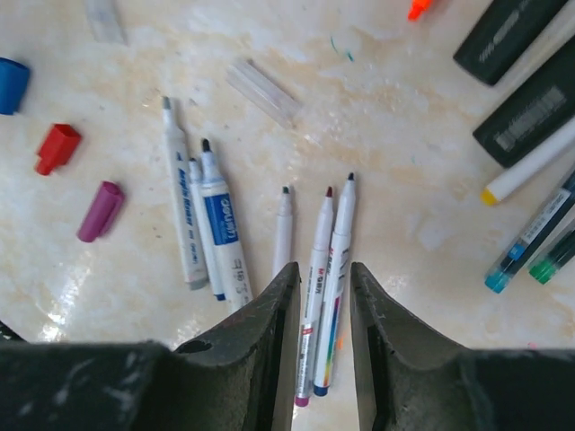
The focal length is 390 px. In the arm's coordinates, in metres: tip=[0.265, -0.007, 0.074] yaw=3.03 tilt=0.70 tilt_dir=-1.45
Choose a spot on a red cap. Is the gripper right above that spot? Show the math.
Red cap: at (62, 139)
Where the gripper would land: (350, 234)
Gap right in the image ~ -0.173 m
Gap up in the image ~ 0.050 m
Image right, in the arm's axes = (cos(yaw), sin(yaw)) = (cos(3.03), sin(3.03)) = (-0.994, 0.111)
Image up, in the arm's axes = (-sin(yaw), cos(yaw)) = (-0.111, -0.994)
Move = gap right * image right + gap up * image up = -0.173 * (-0.994, 0.111) + 0.050 * (-0.111, -0.994) = (0.166, -0.069) m
Goal = tip + move = (0.265, -0.007) + (0.166, -0.069) = (0.431, -0.076) m
Length of the move = sqrt(0.166**2 + (-0.069)**2) = 0.180 m
Lined up (within 0.02 m)? 0.180 >= 0.02, so no
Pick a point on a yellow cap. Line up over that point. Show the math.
Yellow cap: at (488, 197)
Where the gripper would land: (350, 234)
Gap right in the image ~ 0.068 m
Gap up in the image ~ 0.022 m
Image right, in the arm's axes = (cos(yaw), sin(yaw)) = (cos(3.03), sin(3.03)) = (-0.994, 0.111)
Image up, in the arm's axes = (-sin(yaw), cos(yaw)) = (-0.111, -0.994)
Move = gap right * image right + gap up * image up = 0.068 * (-0.994, 0.111) + 0.022 * (-0.111, -0.994) = (-0.070, -0.014) m
Goal = tip + move = (0.265, -0.007) + (-0.070, -0.014) = (0.195, -0.021) m
Length of the move = sqrt((-0.070)**2 + (-0.014)**2) = 0.071 m
Lined up to begin with (within 0.02 m)? 0.071 >= 0.02, so no
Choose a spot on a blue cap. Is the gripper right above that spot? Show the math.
Blue cap: at (9, 81)
Where the gripper would land: (350, 234)
Gap right in the image ~ -0.205 m
Gap up in the image ~ 0.084 m
Image right, in the arm's axes = (cos(yaw), sin(yaw)) = (cos(3.03), sin(3.03)) = (-0.994, 0.111)
Image up, in the arm's axes = (-sin(yaw), cos(yaw)) = (-0.111, -0.994)
Move = gap right * image right + gap up * image up = -0.205 * (-0.994, 0.111) + 0.084 * (-0.111, -0.994) = (0.194, -0.106) m
Goal = tip + move = (0.265, -0.007) + (0.194, -0.106) = (0.459, -0.113) m
Length of the move = sqrt(0.194**2 + (-0.106)**2) = 0.221 m
Lined up (within 0.02 m)? 0.221 >= 0.02, so no
